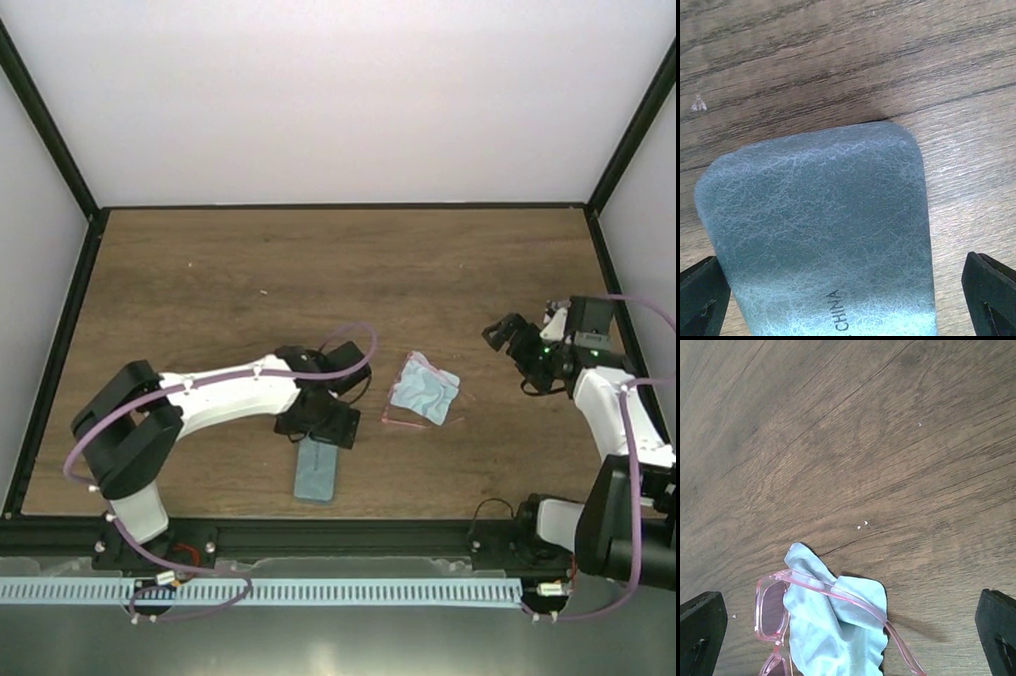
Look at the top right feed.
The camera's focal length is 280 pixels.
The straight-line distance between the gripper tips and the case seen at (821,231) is 2.3 cm.
